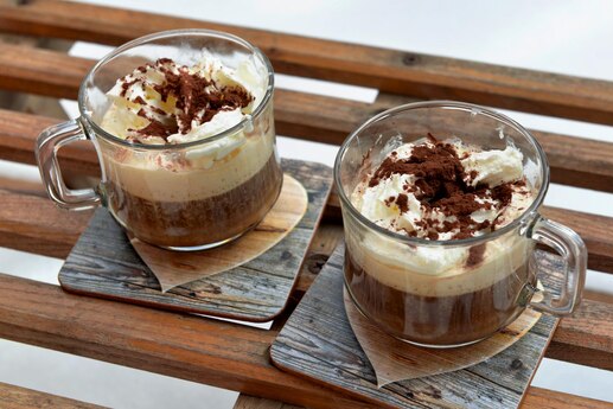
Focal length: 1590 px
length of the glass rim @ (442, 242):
8 centimetres
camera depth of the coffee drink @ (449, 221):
62 centimetres
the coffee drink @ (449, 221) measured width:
8 centimetres
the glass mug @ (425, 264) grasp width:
9 centimetres
